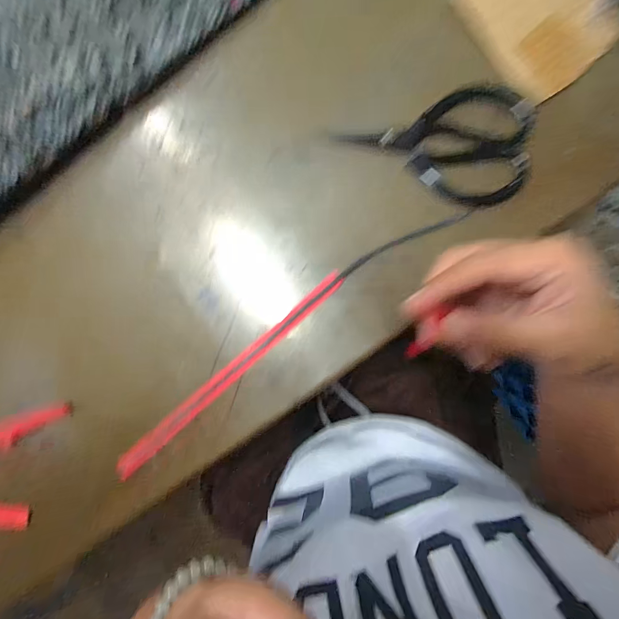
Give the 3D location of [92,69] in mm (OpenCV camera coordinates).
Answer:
(-186, -206, 293)

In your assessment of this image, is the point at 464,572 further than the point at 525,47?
No

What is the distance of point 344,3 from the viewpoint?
0.319m

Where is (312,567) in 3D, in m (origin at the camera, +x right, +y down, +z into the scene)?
(0.002, 0.177, 0.234)

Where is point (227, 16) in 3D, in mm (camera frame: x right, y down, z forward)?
(-75, -266, 310)

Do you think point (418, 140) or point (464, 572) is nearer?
point (464, 572)

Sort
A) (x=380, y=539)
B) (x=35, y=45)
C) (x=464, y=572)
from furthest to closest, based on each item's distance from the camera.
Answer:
(x=35, y=45)
(x=380, y=539)
(x=464, y=572)

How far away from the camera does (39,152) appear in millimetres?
300

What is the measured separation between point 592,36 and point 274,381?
414 mm

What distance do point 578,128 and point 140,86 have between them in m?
0.398

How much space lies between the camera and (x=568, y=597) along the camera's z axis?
0.554 feet

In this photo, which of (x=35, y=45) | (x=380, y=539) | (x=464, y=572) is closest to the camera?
(x=464, y=572)

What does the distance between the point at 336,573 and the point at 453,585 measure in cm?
7.7

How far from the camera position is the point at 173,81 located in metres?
0.313

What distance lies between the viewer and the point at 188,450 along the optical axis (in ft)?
1.048

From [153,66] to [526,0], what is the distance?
1.110 feet

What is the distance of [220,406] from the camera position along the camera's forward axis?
1.043ft

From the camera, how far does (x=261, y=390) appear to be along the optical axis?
0.319m

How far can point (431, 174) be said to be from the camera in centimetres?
30.3

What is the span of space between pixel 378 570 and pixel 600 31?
466mm

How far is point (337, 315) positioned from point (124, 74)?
11.17 inches

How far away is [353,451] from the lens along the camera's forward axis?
38.3cm

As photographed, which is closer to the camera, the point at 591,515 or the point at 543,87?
the point at 591,515
